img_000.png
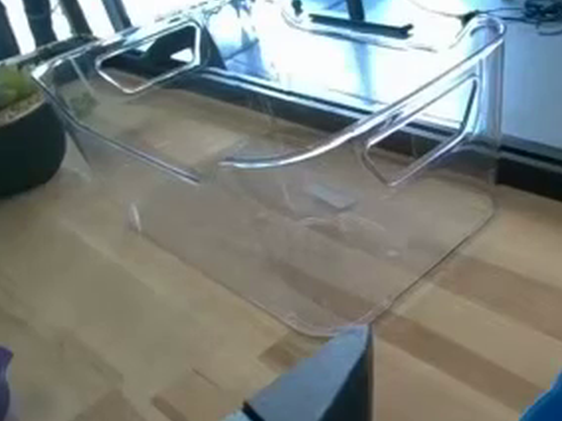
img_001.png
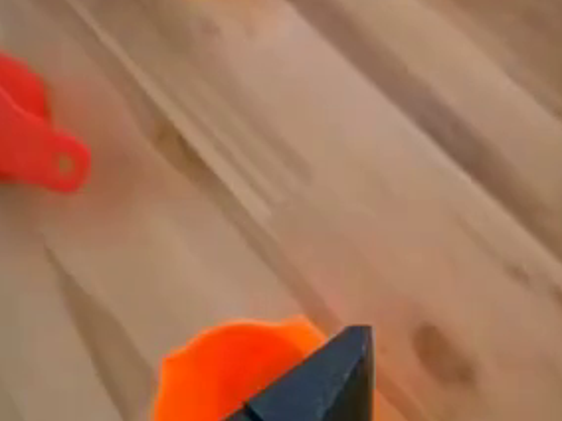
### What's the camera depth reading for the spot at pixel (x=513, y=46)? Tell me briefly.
About 274 millimeters from the camera.

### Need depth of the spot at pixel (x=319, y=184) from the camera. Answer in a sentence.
The depth is 314 millimeters.

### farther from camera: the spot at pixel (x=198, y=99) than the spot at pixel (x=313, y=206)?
yep

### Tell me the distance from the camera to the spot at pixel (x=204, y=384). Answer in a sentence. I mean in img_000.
The camera is 316 millimeters from the spot at pixel (x=204, y=384).

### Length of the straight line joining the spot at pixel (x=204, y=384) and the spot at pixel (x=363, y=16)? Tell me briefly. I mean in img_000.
Around 3303 millimeters.

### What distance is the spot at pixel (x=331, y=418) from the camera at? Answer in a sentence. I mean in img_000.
The camera is 71 millimeters from the spot at pixel (x=331, y=418).

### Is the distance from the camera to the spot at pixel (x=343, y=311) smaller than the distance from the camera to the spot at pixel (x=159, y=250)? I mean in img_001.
yep

